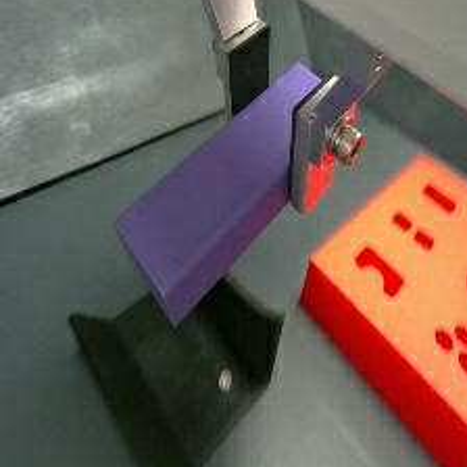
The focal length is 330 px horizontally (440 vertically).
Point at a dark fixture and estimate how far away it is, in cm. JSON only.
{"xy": [180, 363], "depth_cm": 26.5}
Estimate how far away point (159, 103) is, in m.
0.45
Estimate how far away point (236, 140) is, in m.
0.13
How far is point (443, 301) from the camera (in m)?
0.28
